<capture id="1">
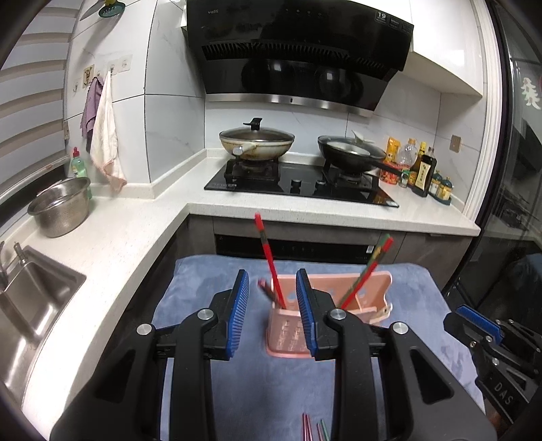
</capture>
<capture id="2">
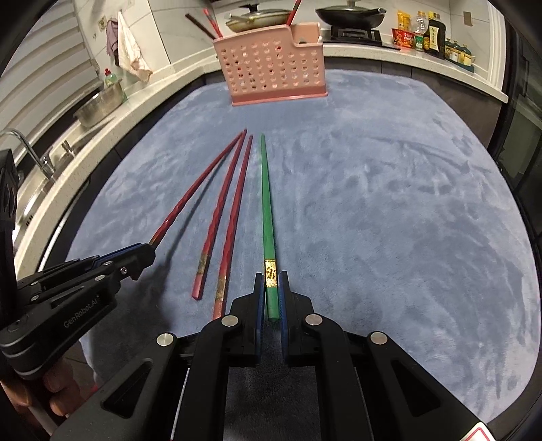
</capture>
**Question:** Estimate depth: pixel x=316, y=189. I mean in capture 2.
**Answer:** roughly 8 inches

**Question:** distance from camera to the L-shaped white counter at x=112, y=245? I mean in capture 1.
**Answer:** roughly 16 inches

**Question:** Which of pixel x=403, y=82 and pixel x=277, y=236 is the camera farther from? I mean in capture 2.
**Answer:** pixel x=403, y=82

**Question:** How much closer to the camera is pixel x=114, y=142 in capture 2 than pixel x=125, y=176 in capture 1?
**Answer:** 9 inches

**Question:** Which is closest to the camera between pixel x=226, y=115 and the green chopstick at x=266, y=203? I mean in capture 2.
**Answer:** the green chopstick at x=266, y=203

